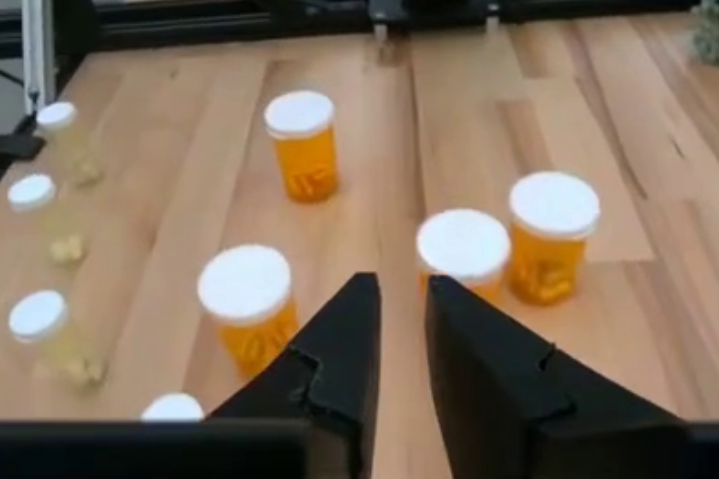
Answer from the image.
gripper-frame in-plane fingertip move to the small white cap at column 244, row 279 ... left by 0.064 m, then down by 0.081 m
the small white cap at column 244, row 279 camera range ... 0.282 m
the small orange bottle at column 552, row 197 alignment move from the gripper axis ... right by 0.091 m, then down by 0.053 m
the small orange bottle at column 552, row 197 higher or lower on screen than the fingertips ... higher
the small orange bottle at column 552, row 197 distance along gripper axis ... 0.190 m
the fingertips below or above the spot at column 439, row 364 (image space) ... above
